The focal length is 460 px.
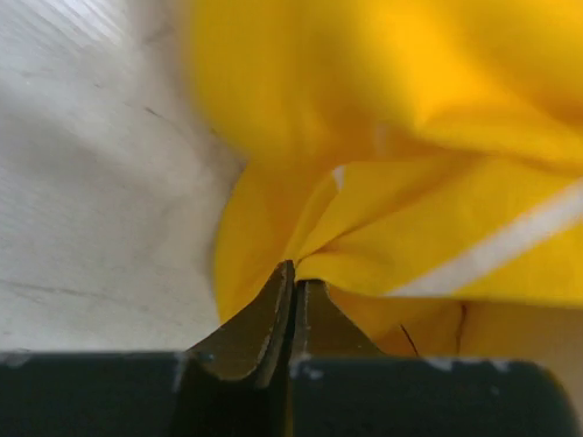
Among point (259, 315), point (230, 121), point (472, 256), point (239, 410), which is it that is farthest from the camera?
point (230, 121)

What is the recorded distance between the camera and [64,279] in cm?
20.6

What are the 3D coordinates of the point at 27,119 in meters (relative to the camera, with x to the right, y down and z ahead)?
(-0.096, -0.036, 0.171)

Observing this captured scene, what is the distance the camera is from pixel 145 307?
0.776 feet

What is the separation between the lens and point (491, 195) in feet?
0.492

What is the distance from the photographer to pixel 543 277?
14.2cm

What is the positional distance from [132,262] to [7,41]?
10.5 centimetres

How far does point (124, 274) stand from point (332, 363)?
8.13 inches

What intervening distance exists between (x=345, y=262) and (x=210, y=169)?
3.87 inches

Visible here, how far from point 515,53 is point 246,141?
0.373 ft

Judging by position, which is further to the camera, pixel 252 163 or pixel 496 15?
pixel 252 163

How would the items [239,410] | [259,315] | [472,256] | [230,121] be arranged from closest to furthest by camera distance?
1. [239,410]
2. [259,315]
3. [472,256]
4. [230,121]

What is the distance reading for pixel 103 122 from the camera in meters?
0.186

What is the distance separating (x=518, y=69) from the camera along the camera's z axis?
15.6 centimetres

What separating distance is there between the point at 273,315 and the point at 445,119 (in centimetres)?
10.1

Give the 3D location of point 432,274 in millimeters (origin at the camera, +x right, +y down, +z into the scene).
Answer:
(46, 18, 148)

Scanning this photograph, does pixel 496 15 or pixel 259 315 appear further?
pixel 496 15

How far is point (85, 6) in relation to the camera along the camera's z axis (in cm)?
16.4

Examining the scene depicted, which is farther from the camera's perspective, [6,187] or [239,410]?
[6,187]

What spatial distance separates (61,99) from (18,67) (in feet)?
0.055

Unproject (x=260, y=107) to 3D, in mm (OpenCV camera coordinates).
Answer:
(-13, -47, 194)

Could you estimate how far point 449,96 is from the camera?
0.158 meters

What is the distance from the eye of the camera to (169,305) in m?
0.245
